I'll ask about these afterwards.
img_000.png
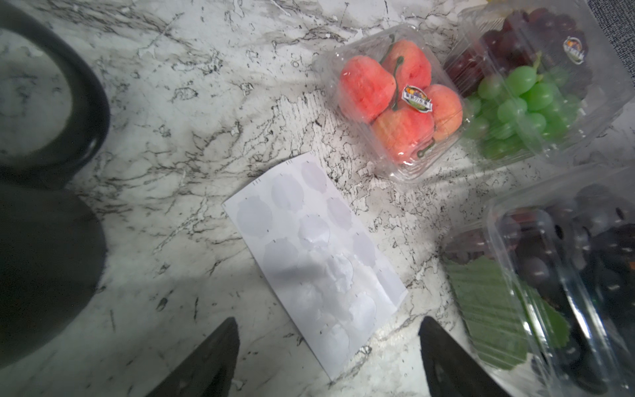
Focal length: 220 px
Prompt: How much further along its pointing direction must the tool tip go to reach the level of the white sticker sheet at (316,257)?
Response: 4.7 cm

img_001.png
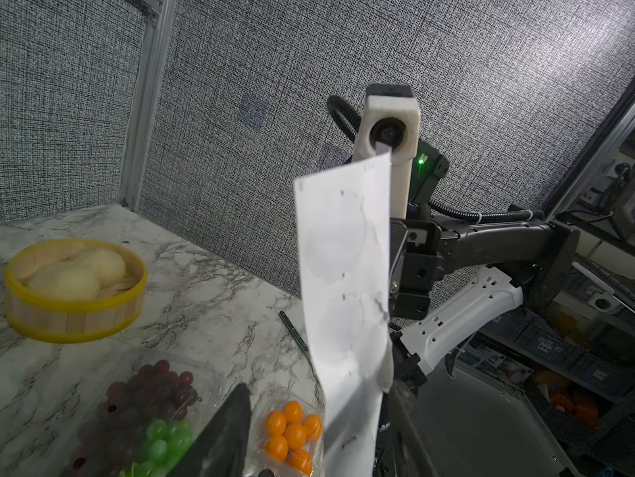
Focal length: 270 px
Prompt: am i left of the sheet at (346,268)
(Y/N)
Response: Y

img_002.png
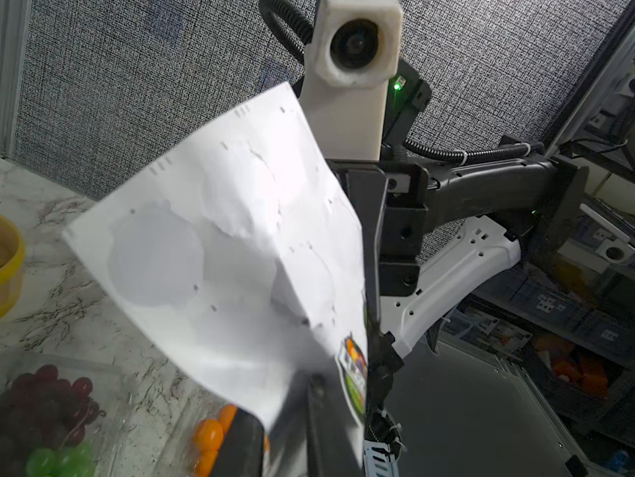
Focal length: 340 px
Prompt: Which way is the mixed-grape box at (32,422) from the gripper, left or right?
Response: left

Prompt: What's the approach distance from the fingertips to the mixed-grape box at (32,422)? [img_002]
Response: 10.1 cm

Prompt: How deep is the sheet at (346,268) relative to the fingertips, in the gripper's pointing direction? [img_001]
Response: 1.0 cm

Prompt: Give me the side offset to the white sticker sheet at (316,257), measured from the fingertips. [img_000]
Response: left by 0.6 cm

